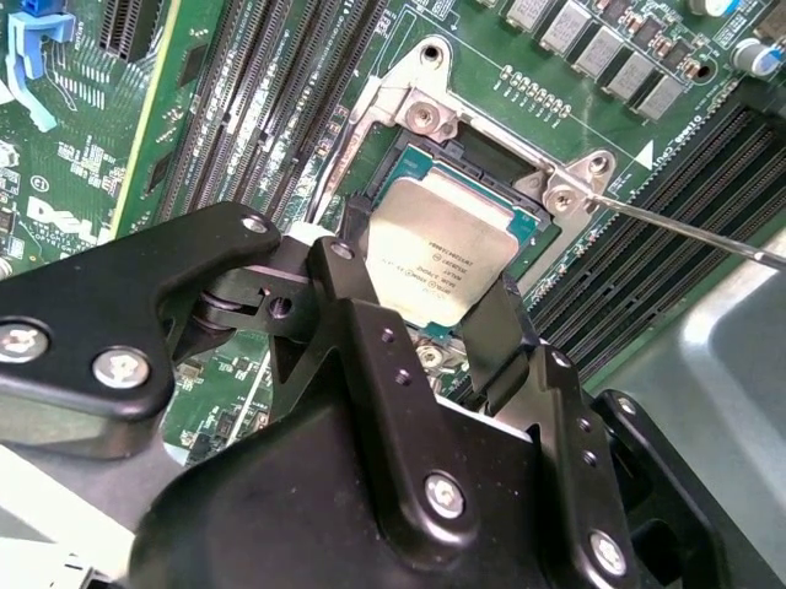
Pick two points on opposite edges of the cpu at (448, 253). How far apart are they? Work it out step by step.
Physical size ~ 4.2 cm
Edges: (375, 210), (493, 280)
Apparent size = sqrt((493 - 375)**2 + (280 - 210)**2) = 137 px
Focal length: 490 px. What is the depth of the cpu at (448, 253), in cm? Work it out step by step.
Depth = focal length * physical size / apparent size = 490 * 4.2 / 137 = 15.0 cm
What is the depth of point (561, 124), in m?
0.13
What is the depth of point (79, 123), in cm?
13.2
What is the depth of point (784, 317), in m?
0.14
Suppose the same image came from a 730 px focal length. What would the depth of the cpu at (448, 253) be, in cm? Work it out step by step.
Depth = focal length * physical size / apparent size = 730 * 4.2 / 137 = 22.4 cm
